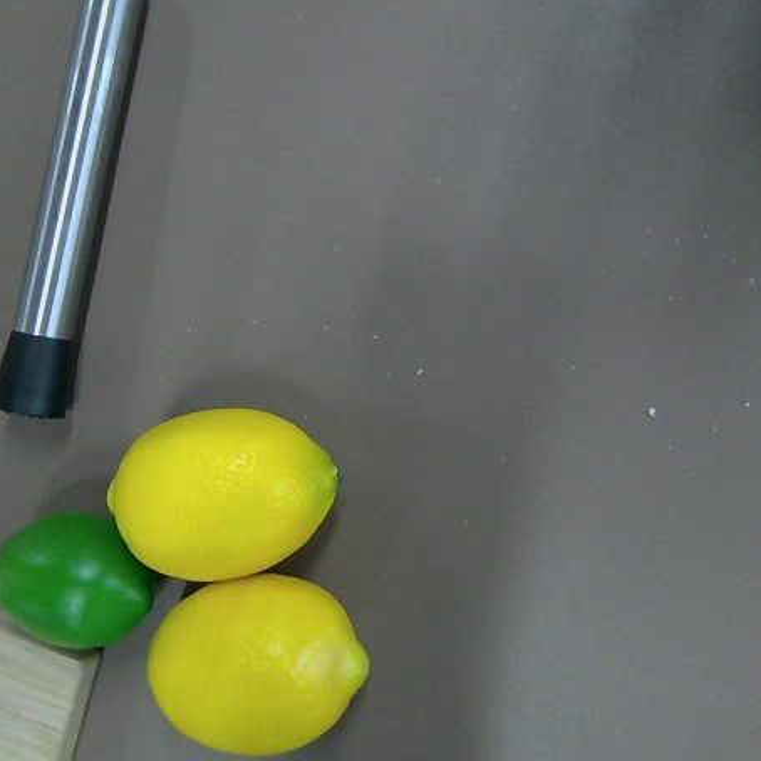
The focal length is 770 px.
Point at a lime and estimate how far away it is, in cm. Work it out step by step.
Pixel: (69, 580)
Edges: (25, 526), (116, 639)
Apparent size = √((116 − 25)² + (639 − 526)²) = 145 px
Actual size ≈ 5.9 cm
Distance from the camera = focal length × actual size / apparent size = 770 × 5.9 / 145 = 31.3 cm
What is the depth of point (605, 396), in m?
0.321
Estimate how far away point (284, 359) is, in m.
0.342
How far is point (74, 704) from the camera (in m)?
0.337
